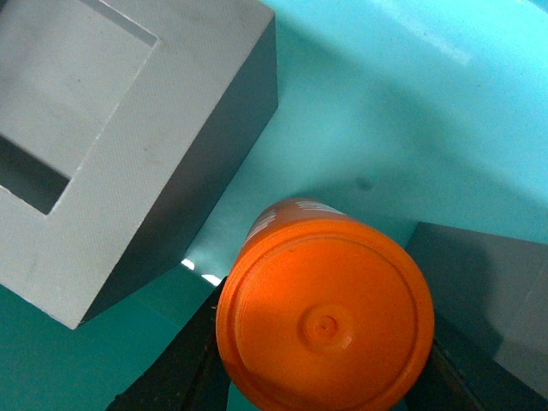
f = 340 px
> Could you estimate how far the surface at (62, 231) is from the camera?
Seen from the camera, the surface at (62, 231) lies at a depth of 78 mm.
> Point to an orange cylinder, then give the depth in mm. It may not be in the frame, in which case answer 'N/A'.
(325, 317), 71 mm
